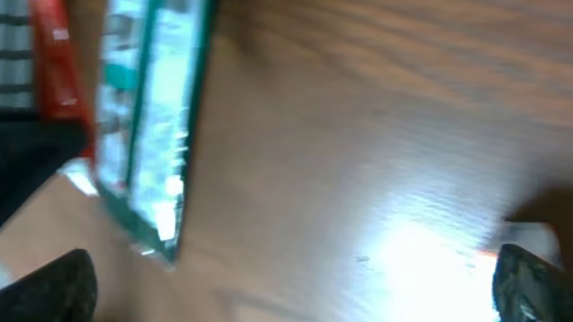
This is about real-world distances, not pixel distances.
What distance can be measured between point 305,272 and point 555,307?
24.7cm

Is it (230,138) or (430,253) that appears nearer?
(430,253)

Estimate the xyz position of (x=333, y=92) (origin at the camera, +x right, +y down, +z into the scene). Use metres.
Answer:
(0.032, -0.046, 0.279)

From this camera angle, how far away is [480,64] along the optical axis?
0.727 ft

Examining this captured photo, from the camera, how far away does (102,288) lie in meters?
0.506

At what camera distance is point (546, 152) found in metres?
0.211

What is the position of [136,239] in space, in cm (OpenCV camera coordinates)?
(-15.2, 7.9, 42.7)

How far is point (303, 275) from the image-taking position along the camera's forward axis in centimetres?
31.9

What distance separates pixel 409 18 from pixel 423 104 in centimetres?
5.1

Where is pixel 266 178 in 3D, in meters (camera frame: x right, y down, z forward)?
(-0.015, 0.013, 0.326)

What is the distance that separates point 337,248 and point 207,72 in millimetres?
177

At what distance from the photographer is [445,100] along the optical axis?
23.6 cm

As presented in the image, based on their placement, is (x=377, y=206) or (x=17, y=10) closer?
(x=377, y=206)

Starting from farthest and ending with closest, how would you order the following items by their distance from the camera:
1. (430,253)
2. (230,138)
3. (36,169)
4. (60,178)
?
(60,178), (230,138), (430,253), (36,169)

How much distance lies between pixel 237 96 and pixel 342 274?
156mm

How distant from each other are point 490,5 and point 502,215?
0.114 meters

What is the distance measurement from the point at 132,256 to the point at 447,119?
1.190ft

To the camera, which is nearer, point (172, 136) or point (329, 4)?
point (329, 4)

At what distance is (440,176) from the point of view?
9.65 inches

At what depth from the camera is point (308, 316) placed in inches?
12.67

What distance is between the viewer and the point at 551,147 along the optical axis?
0.685ft

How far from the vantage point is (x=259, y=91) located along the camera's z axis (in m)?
0.317

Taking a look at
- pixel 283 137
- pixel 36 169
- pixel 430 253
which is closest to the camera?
pixel 36 169
